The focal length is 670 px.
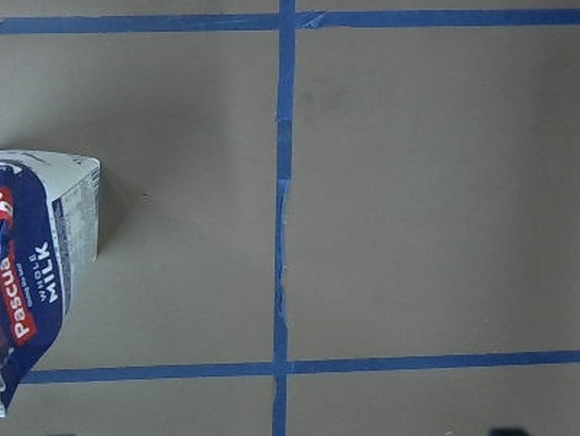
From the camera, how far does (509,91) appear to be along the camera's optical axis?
0.452 metres

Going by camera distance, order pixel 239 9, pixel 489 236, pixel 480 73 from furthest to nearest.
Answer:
pixel 489 236
pixel 480 73
pixel 239 9

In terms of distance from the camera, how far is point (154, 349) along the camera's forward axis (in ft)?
1.535

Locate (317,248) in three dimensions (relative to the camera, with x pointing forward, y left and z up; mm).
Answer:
(464, -19, -21)

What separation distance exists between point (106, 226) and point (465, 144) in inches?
9.70

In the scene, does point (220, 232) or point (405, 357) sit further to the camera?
point (405, 357)

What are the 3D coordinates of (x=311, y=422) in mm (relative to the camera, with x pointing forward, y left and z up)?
(500, -16, -150)

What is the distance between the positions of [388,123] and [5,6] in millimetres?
253

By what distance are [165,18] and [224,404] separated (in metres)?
0.273

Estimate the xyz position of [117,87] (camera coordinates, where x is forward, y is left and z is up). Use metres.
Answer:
(0.416, 0.109, 0.083)

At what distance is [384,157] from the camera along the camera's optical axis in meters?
0.452

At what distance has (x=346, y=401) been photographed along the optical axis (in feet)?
1.639

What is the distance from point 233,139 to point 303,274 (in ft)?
0.349

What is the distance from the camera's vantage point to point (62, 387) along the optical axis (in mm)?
467

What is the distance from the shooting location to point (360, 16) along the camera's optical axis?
16.73 inches

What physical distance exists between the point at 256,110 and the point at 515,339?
0.253 m

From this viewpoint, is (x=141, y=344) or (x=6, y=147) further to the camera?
(x=141, y=344)

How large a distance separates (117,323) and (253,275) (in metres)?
0.100

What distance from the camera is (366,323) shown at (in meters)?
0.484

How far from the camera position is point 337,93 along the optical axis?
0.436m

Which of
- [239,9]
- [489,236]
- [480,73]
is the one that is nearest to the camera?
[239,9]

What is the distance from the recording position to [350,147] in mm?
447

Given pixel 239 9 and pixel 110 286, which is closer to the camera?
pixel 239 9
